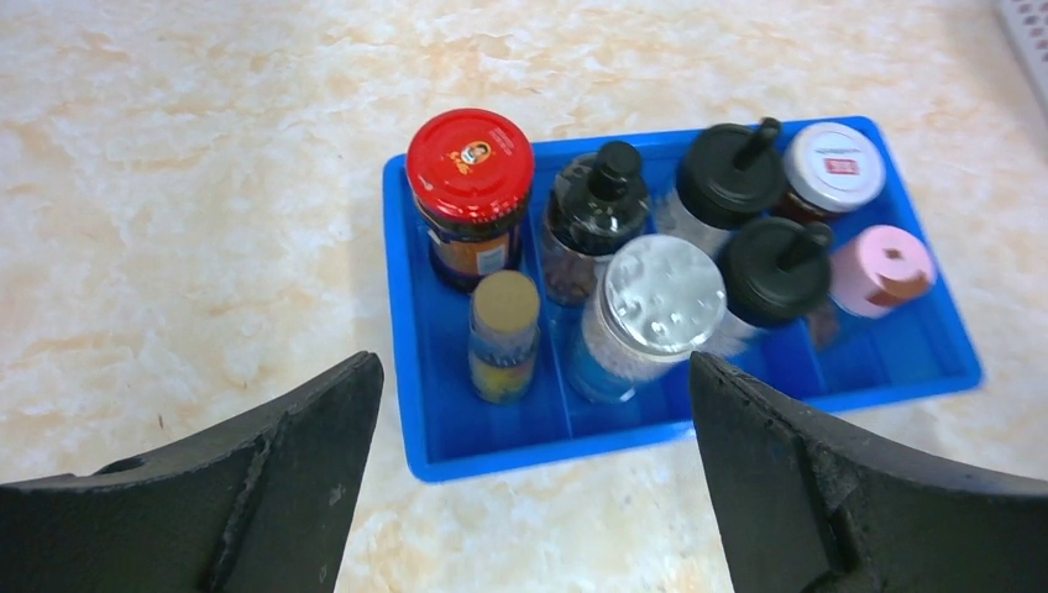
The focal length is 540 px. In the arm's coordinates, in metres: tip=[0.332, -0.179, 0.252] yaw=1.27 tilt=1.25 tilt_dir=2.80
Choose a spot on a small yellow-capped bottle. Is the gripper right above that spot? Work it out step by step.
Small yellow-capped bottle: at (507, 309)
Going straight down, the gripper lands at: (497, 451)
Error right in the picture ≈ -0.003 m
Error up in the picture ≈ 0.044 m
Picture right, in the arm's axes = (cos(yaw), sin(yaw)) = (cos(1.27), sin(1.27)) = (0.296, 0.955)
Picture up, in the arm's axes = (-sin(yaw), cos(yaw)) = (-0.955, 0.296)
Move = error right * picture right + error up * picture up = -0.003 * (0.296, 0.955) + 0.044 * (-0.955, 0.296) = (-0.043, 0.010) m
Target = tip + move = (0.332, -0.179) + (-0.043, 0.010) = (0.289, -0.169) m
Length of the move = sqrt((-0.043)^2 + 0.010^2) = 0.044 m
Lined up (within 0.02 m)? 0.044 >= 0.02, so no
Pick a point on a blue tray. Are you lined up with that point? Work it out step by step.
Blue tray: at (418, 371)
Going straight down, the gripper lands at: (497, 451)
Error right in the picture ≈ -0.047 m
Error up in the picture ≈ 0.034 m
Picture right, in the arm's axes = (cos(yaw), sin(yaw)) = (cos(1.27), sin(1.27)) = (0.296, 0.955)
Picture up, in the arm's axes = (-sin(yaw), cos(yaw)) = (-0.955, 0.296)
Move = error right * picture right + error up * picture up = -0.047 * (0.296, 0.955) + 0.034 * (-0.955, 0.296) = (-0.046, -0.035) m
Target = tip + move = (0.332, -0.179) + (-0.046, -0.035) = (0.286, -0.214) m
Length of the move = sqrt((-0.046)^2 + (-0.035)^2) = 0.058 m
Lined up (within 0.02 m)? 0.058 >= 0.02, so no
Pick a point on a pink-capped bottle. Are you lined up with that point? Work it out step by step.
Pink-capped bottle: at (878, 269)
Going straight down, the gripper lands at: (497, 451)
Error right in the picture ≈ 0.213 m
Error up in the picture ≈ 0.090 m
Picture right, in the arm's axes = (cos(yaw), sin(yaw)) = (cos(1.27), sin(1.27)) = (0.296, 0.955)
Picture up, in the arm's axes = (-sin(yaw), cos(yaw)) = (-0.955, 0.296)
Move = error right * picture right + error up * picture up = 0.213 * (0.296, 0.955) + 0.090 * (-0.955, 0.296) = (-0.023, 0.230) m
Target = tip + move = (0.332, -0.179) + (-0.023, 0.230) = (0.309, 0.051) m
Length of the move = sqrt((-0.023)^2 + 0.230^2) = 0.231 m
Lined up (within 0.02 m)? 0.231 >= 0.02, so no
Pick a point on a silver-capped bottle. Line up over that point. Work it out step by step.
Silver-capped bottle: at (664, 294)
Going straight down, the gripper lands at: (497, 451)
Error right in the picture ≈ 0.068 m
Error up in the picture ≈ 0.054 m
Picture right, in the arm's axes = (cos(yaw), sin(yaw)) = (cos(1.27), sin(1.27)) = (0.296, 0.955)
Picture up, in the arm's axes = (-sin(yaw), cos(yaw)) = (-0.955, 0.296)
Move = error right * picture right + error up * picture up = 0.068 * (0.296, 0.955) + 0.054 * (-0.955, 0.296) = (-0.031, 0.081) m
Target = tip + move = (0.332, -0.179) + (-0.031, 0.081) = (0.301, -0.098) m
Length of the move = sqrt((-0.031)^2 + 0.081^2) = 0.087 m
Lined up before moving (within 0.02 m)? 0.087 >= 0.02, so no
